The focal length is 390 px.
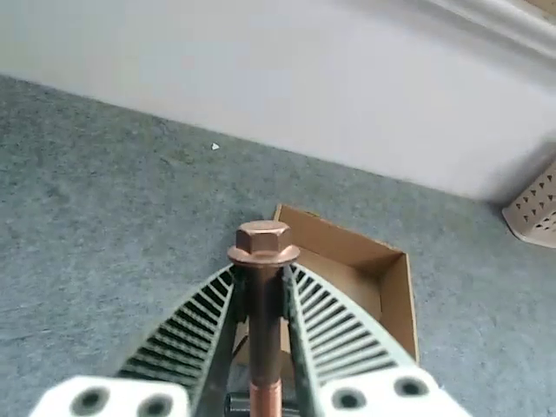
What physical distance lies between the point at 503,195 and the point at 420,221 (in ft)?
0.708

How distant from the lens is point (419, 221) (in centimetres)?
55.0

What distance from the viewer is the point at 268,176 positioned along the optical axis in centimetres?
50.2

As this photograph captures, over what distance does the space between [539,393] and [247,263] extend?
45.8cm

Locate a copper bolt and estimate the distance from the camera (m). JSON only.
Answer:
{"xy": [260, 334], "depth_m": 0.124}

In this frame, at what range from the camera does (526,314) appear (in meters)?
0.497

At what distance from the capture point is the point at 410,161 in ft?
1.941

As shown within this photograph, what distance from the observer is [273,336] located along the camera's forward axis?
0.412 ft

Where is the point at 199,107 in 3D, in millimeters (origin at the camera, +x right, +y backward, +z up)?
(-99, -496, 128)

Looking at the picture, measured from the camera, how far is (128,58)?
1.460ft

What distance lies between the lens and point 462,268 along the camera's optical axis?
1.693ft

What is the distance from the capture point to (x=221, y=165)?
0.484 metres

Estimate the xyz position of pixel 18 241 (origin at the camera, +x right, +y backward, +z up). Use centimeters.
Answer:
(-22.0, -33.4, -2.8)

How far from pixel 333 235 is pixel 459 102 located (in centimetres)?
26.6

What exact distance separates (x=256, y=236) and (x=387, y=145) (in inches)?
19.21

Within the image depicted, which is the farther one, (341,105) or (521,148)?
(521,148)

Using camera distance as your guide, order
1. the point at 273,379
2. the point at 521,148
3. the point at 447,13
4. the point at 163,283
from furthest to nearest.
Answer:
the point at 521,148 > the point at 447,13 > the point at 163,283 > the point at 273,379
